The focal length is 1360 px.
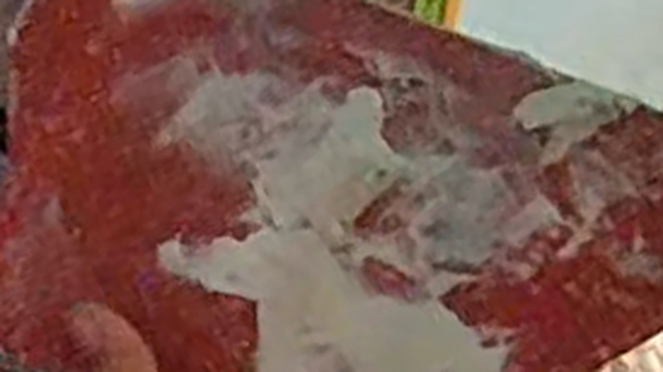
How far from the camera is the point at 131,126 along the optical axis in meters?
0.393

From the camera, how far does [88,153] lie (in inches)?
15.46

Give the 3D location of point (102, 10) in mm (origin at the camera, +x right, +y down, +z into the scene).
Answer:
(-68, -52, 410)

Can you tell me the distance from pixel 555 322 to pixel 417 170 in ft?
0.187

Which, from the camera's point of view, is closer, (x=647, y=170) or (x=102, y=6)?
(x=647, y=170)

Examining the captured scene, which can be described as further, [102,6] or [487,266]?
[102,6]

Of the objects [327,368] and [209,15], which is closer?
[327,368]

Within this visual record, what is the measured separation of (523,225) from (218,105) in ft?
0.308

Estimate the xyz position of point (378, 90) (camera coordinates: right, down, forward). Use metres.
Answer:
(0.013, -0.027, 0.386)

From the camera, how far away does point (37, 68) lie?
40.6 centimetres

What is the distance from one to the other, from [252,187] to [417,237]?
49 millimetres

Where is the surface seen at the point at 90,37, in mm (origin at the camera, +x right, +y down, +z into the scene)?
(-72, -44, 407)

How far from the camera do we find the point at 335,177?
0.377m

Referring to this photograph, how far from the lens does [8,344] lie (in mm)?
373

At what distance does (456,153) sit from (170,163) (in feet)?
0.266

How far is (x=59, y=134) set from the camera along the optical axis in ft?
1.300

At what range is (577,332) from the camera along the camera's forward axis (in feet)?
1.168

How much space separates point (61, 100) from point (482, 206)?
12.8 centimetres

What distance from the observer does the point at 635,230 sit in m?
0.364

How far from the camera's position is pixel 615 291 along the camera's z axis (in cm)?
35.8

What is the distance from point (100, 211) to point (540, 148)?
12.5 cm
